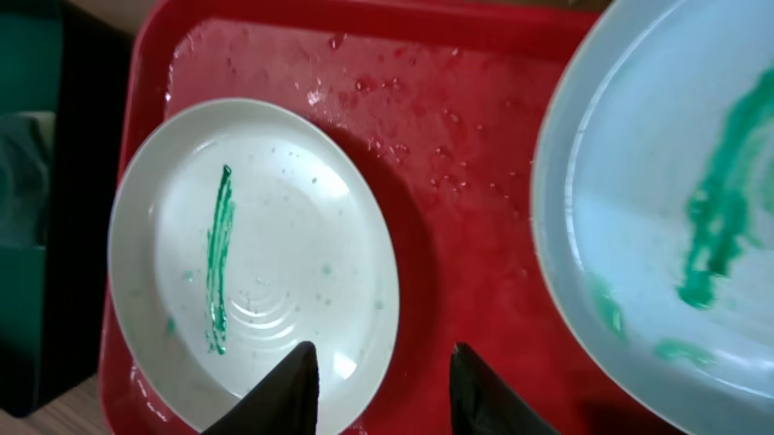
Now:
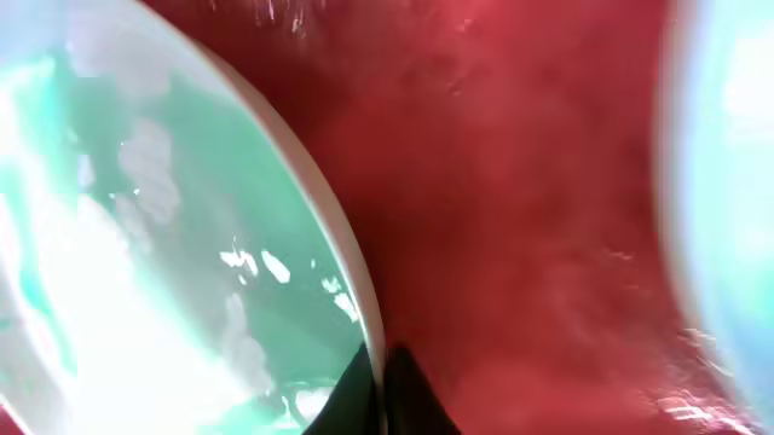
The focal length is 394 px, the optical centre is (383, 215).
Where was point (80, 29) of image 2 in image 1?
[268, 141]
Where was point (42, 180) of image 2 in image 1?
[211, 217]
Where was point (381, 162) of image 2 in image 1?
[420, 221]
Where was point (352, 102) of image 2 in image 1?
[408, 191]
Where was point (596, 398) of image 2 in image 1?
[525, 353]
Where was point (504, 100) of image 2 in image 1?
[481, 197]
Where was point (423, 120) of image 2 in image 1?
[443, 202]
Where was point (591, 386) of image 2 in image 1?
[522, 346]
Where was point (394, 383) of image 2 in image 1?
on the gripper
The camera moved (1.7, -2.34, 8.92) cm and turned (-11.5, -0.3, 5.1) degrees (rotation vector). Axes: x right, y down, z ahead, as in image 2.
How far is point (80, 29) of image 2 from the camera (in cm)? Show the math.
In image 1: (268, 141)
Lens distortion: small
Without the rotation = (268, 141) rotated by (11.5, 0.3, -5.1) degrees = (254, 66)
Parallax in x = 254 - 80 = 174 px
Pixels from centre = 254 - 383 = -129 px
Depth = (focal length * move right - pixels from centre * move ahead) / parallax = (394 * 1.7 - (-129) * 8.92) / 174 = (669.8 - (-1150.68)) / 174 = 1820.48 / 174 = 10.5 cm
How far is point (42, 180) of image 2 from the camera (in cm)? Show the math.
In image 1: (211, 217)
Lens distortion: small
Without the rotation = (211, 217) rotated by (11.5, 0.3, -5.1) degrees = (208, 153)
Parallax in x = 208 - 42 = 166 px
Pixels from centre = 208 - 383 = -175 px
Depth = (focal length * move right - pixels from centre * move ahead) / parallax = (394 * 1.7 - (-175) * 8.92) / 166 = (669.8 - (-1561)) / 166 = 2230.8 / 166 = 13.4 cm
